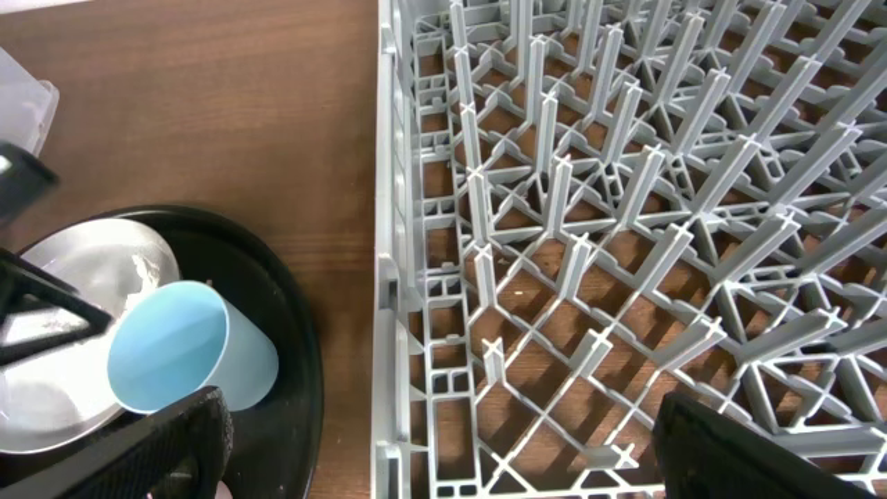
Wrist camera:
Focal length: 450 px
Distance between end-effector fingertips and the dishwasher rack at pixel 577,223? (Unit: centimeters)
26.6cm.
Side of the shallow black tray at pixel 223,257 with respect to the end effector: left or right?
Left.
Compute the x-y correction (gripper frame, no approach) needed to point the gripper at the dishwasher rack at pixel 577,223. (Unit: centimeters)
Right: 10.1cm and down: 5.1cm.
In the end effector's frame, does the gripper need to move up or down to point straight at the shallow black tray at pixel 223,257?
Down.
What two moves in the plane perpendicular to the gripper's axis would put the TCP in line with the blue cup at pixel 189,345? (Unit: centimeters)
Left: 17.3cm and down: 11.7cm.
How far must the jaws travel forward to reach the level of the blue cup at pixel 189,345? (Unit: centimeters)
17.8cm.
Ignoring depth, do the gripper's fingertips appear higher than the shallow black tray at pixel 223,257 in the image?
No.
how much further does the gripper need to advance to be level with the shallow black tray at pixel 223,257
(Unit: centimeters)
27.1cm.
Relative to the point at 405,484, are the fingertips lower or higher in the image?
Higher.
